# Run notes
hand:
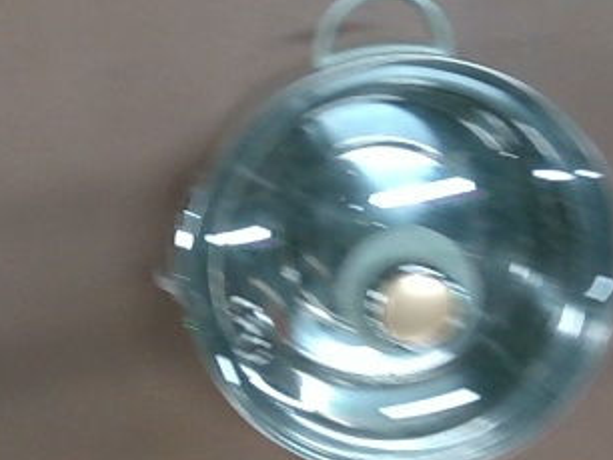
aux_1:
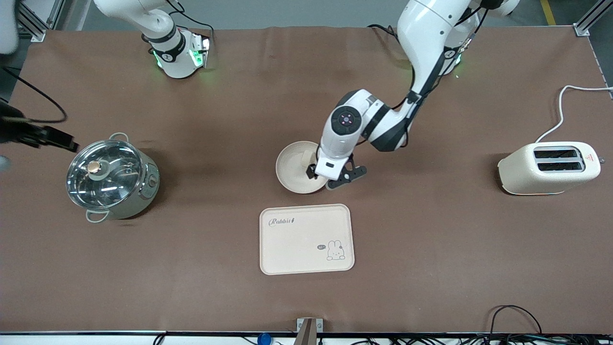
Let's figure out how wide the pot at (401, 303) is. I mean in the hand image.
about 0.249 m

